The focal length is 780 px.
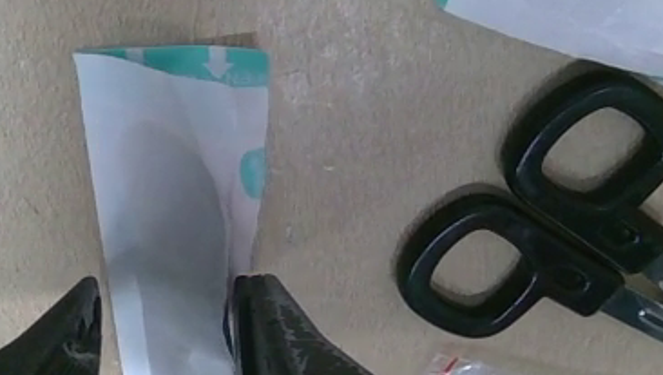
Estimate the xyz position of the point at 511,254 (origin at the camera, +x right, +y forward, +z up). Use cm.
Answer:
(3.7, 17.1, -1.4)

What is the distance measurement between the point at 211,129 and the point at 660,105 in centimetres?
8.5

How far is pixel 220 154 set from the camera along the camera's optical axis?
137mm

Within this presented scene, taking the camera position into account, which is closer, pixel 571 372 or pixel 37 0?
pixel 37 0

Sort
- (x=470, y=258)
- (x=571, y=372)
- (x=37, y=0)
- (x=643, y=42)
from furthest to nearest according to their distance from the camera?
(x=571, y=372) > (x=470, y=258) > (x=643, y=42) > (x=37, y=0)

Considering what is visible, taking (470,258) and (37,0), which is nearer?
(37,0)

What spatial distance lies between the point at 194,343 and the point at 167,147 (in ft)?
0.145

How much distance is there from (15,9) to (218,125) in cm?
3.9

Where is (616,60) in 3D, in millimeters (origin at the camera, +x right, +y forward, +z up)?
(51, 147, 23)

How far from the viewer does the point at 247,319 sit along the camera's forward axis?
128mm

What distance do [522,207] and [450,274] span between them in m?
0.021

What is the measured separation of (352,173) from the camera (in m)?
0.151

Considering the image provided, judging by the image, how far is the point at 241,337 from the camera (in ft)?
0.449

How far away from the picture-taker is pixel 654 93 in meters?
0.154

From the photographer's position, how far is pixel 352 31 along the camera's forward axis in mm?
135

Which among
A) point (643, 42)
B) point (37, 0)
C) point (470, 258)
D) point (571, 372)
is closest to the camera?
point (37, 0)

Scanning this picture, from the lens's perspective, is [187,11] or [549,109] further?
[549,109]

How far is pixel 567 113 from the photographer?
5.91 inches

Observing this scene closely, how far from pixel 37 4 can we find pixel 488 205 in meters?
0.093

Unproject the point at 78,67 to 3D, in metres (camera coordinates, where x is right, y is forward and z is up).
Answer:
(-0.042, 0.125, 0.020)

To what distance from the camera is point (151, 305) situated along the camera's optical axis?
0.494 feet

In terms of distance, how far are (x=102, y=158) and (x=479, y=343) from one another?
9.7 centimetres

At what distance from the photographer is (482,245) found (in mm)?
167
